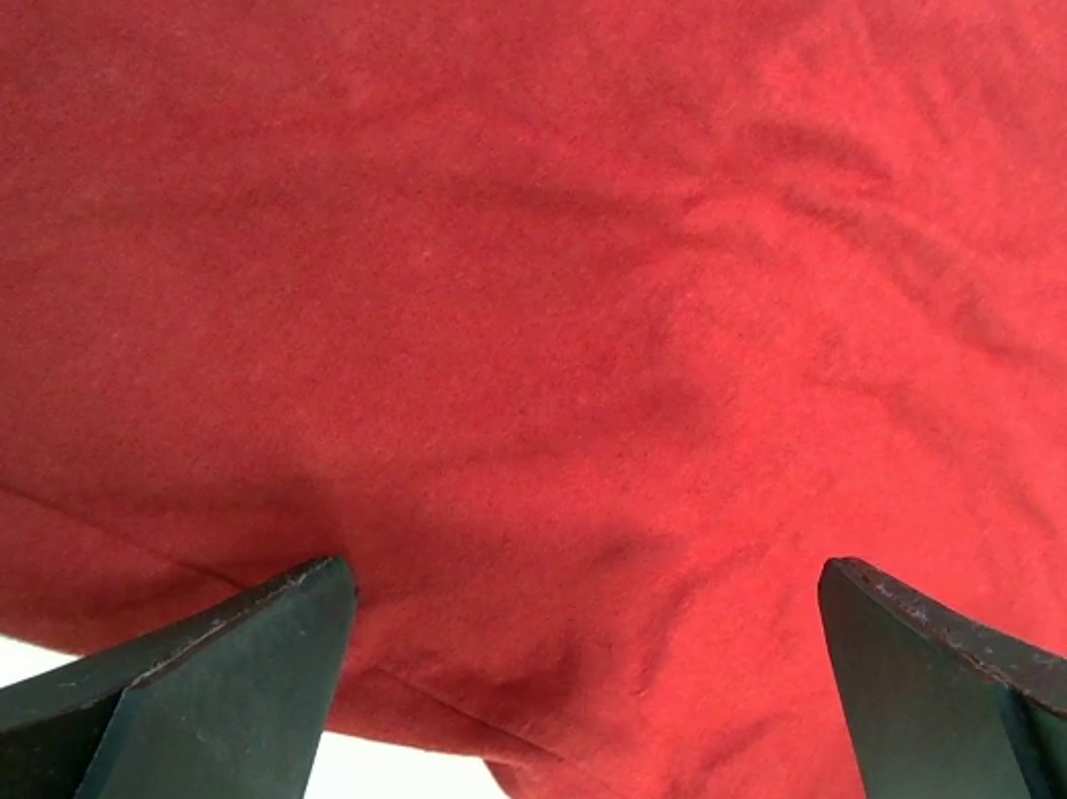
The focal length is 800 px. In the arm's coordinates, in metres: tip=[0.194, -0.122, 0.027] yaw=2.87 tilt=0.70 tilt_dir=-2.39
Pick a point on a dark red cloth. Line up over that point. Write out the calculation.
Dark red cloth: pixel (593, 311)
Where the gripper would land: (550, 539)
Offset right in the image ≈ 0.009 m
Offset up in the image ≈ 0.046 m
Image right, in the arm's axes = (cos(yaw), sin(yaw)) = (cos(2.87), sin(2.87)) = (-0.963, 0.268)
Image up, in the arm's axes = (-sin(yaw), cos(yaw)) = (-0.268, -0.963)
Move = offset right · image right + offset up · image up = 0.009 · (-0.963, 0.268) + 0.046 · (-0.268, -0.963) = (-0.021, -0.042) m
Goal = tip + move = (0.194, -0.122) + (-0.021, -0.042) = (0.173, -0.164) m
Distance to move = √((-0.021)² + (-0.042)²) = 0.047 m
Lined up already (within 0.02 m)? 0.047 ≥ 0.02, so no
